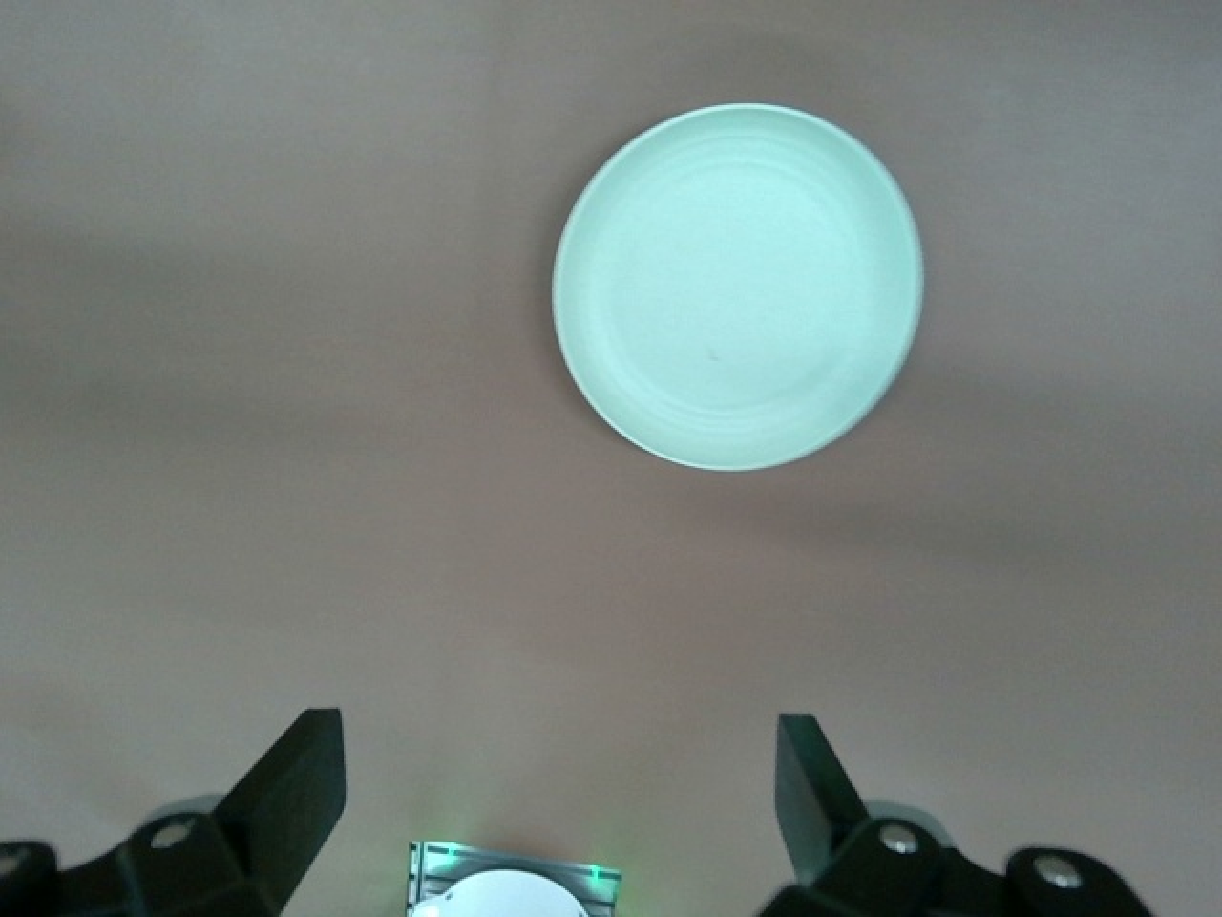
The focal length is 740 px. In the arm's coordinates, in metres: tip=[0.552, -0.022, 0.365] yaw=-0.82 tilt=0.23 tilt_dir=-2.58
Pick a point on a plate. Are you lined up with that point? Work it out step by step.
Plate: at (736, 281)
Going straight down, the gripper lands at: (616, 375)
Gap right in the image: about 0.077 m
Gap up in the image: about 0.061 m
Image right, in the arm's axes = (cos(yaw), sin(yaw)) = (cos(-0.82), sin(-0.82)) = (0.682, -0.731)
Image up, in the arm's axes = (-sin(yaw), cos(yaw)) = (0.731, 0.682)
Move = gap right * image right + gap up * image up = 0.077 * (0.682, -0.731) + 0.061 * (0.731, 0.682) = (0.097, -0.015) m
Target = tip + move = (0.552, -0.022) + (0.097, -0.015) = (0.649, -0.037) m
Distance to move = sqrt(0.097^2 + (-0.015)^2) = 0.098 m
Lined up (within 0.02 m)? 0.098 >= 0.02, so no
